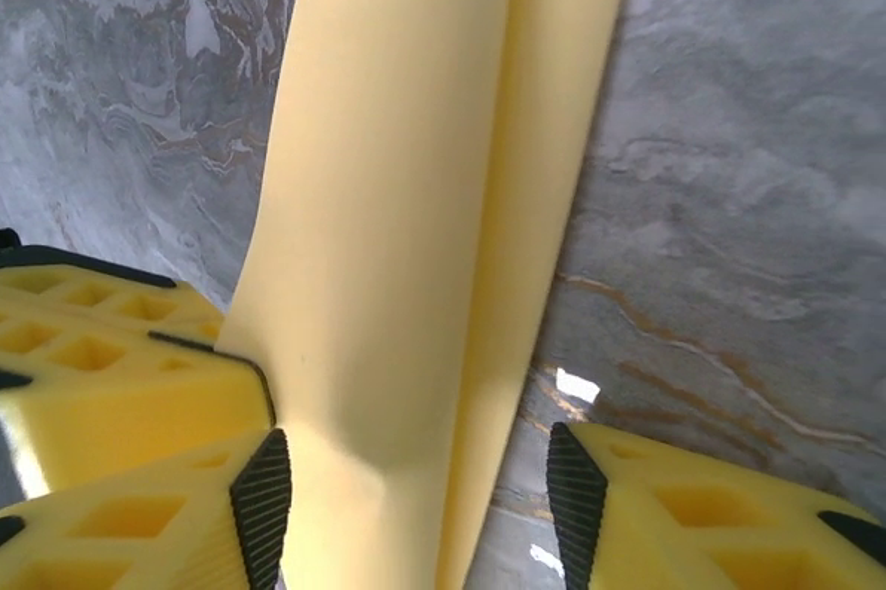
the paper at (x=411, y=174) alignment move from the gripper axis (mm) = left: 1, up: 42
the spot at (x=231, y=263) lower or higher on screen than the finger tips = higher
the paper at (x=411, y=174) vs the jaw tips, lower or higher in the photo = higher
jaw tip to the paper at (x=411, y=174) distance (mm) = 45
